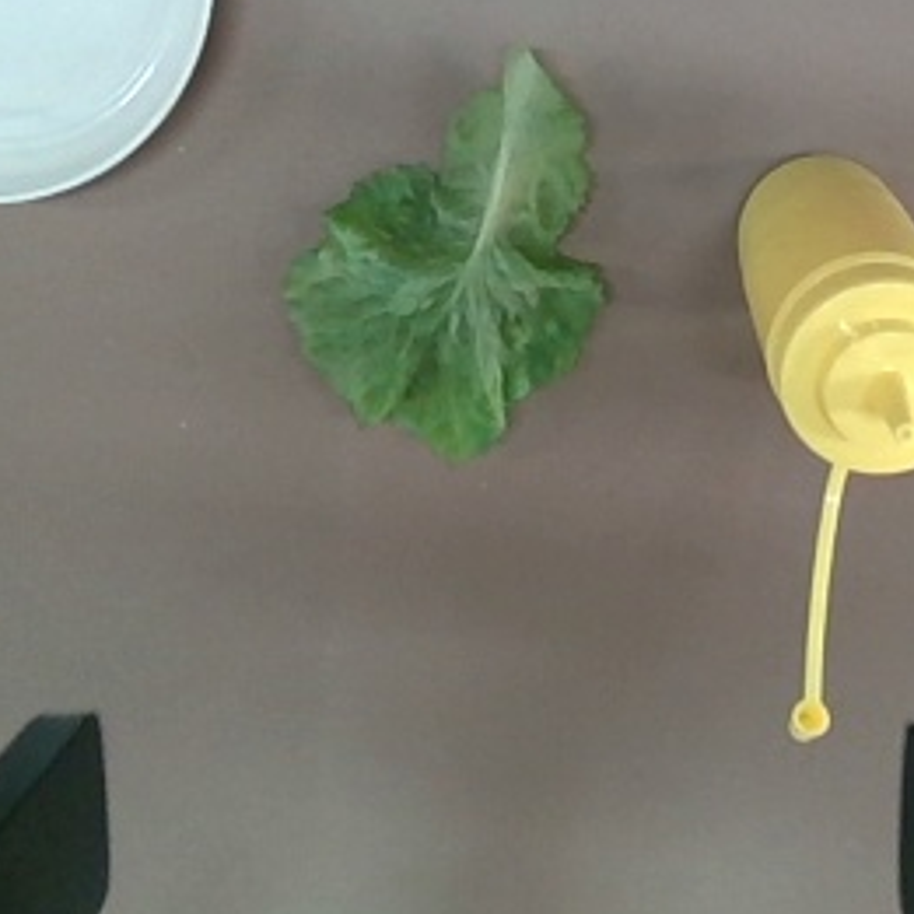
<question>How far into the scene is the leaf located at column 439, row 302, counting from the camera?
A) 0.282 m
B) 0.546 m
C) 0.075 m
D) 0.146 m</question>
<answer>B</answer>
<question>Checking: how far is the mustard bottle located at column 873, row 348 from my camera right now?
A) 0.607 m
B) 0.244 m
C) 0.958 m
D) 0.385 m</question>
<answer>D</answer>
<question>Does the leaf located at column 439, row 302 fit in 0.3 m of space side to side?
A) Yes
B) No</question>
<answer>A</answer>
